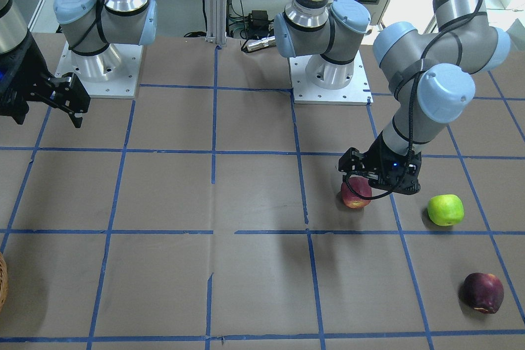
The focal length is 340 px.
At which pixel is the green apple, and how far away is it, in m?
(443, 210), 0.840 m
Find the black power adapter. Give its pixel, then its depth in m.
(257, 27), 2.224 m
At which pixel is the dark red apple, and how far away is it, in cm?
(484, 292), 74.6 cm
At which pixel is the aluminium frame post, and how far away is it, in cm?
(215, 29), 114.9 cm
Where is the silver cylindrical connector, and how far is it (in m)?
(263, 42), 1.176 m
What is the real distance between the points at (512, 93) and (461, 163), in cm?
39.2
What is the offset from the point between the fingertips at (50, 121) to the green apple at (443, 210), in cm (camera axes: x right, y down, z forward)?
80.8, 17.0, 27.2
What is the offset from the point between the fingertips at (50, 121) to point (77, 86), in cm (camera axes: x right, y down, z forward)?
7.6, -3.8, -6.8
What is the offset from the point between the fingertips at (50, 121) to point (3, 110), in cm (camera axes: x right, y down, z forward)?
3.5, 1.6, -16.4
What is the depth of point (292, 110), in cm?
106.1
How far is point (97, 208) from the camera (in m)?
0.870
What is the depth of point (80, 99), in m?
0.509
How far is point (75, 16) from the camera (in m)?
0.887
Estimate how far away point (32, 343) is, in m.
0.714
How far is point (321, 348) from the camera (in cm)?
73.8
